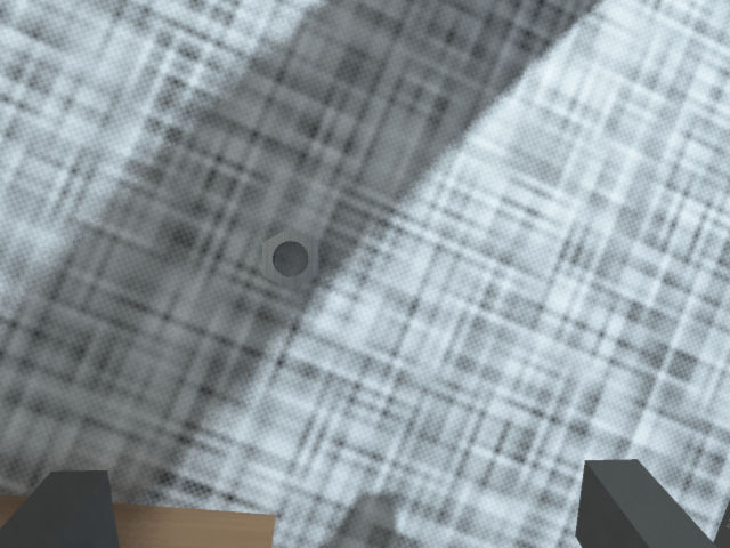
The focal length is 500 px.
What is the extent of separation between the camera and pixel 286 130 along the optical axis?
184 mm

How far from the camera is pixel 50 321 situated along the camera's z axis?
0.576 ft

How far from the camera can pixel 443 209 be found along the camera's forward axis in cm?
19.0

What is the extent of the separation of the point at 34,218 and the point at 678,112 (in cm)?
24.5

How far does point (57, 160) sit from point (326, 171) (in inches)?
3.69

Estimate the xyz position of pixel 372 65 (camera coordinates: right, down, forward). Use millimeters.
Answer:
(3, -78, 187)

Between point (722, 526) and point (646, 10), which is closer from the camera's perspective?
point (646, 10)

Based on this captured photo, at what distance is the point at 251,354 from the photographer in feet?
0.600

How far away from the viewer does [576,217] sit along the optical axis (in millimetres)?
196

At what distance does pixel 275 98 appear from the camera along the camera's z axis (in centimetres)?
18.4

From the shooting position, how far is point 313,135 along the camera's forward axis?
0.607ft

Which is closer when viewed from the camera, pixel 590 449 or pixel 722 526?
pixel 590 449

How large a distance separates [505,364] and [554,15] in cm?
13.6

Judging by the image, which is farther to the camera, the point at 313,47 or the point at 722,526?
the point at 722,526

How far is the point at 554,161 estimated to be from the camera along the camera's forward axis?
0.640 ft

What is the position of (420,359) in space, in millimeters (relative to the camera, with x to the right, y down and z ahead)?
(21, 32, 190)

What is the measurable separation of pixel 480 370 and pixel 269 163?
0.111 m

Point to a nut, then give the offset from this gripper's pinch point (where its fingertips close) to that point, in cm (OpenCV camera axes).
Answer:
(270, 258), offset (-2.9, -5.5, 6.3)
